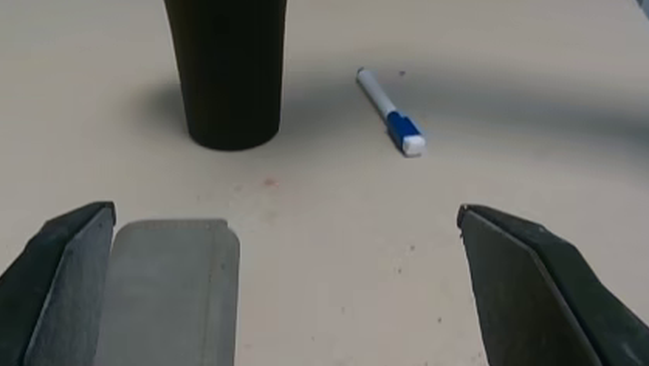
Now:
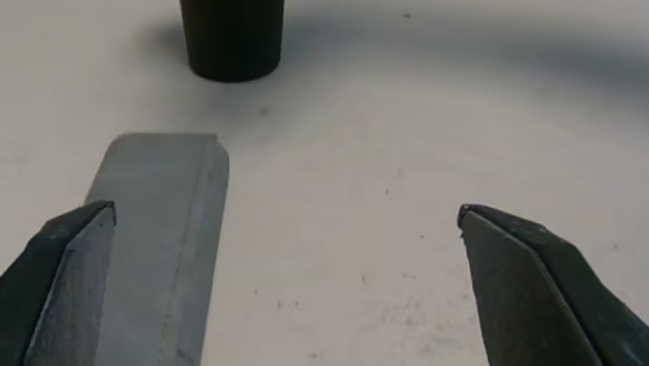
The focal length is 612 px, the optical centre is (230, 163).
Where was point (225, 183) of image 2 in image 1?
[236, 269]
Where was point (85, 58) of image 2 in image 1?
[83, 127]
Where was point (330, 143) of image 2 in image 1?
[338, 218]
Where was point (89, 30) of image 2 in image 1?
[84, 96]
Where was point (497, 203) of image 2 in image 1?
hidden
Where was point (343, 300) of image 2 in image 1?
out of view
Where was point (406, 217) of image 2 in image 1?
[421, 300]
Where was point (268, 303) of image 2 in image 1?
out of view
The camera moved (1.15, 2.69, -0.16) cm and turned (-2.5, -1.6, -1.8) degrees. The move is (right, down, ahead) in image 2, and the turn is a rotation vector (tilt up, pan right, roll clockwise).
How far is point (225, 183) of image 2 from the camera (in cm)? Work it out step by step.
Match in image 1: (236, 269)
Lens distortion: small
With the camera's turn undone = (236, 269) rotated by (2.5, 1.6, 1.8) degrees = (250, 242)
Disparity in y = 242 - 183 = 59 px
Pixels from centre = 242 - 163 = 79 px
Depth = (focal length * move down - pixels from centre * move ahead) / disparity = (612 * 2.69 - 79 * (-0.16)) / 59 = (1646.28 - (-12.64)) / 59 = 1658.92 / 59 = 28.1 cm
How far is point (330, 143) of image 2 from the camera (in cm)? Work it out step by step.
Match in image 1: (338, 218)
Lens distortion: small
With the camera's turn undone = (338, 218) rotated by (2.5, 1.6, 1.8) degrees = (354, 195)
Disparity in y = 195 - 143 = 52 px
Pixels from centre = 195 - 163 = 32 px
Depth = (focal length * move down - pixels from centre * move ahead) / disparity = (612 * 2.69 - 32 * (-0.16)) / 52 = (1646.28 - (-5.12)) / 52 = 1651.4 / 52 = 31.8 cm
